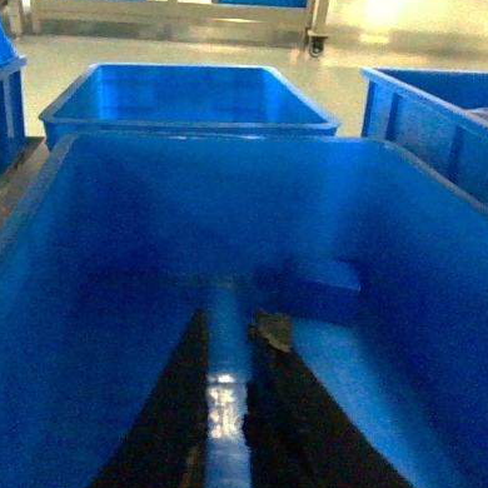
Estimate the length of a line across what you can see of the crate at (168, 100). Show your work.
True size ≈ 33.8 cm
Edge pixels: (47, 106), (306, 95)
Apparent size = √((306 - 47)² + (106 - 95)²) = 259 px
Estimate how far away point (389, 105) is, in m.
0.826
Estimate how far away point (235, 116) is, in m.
0.936
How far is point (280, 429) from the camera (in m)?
0.075
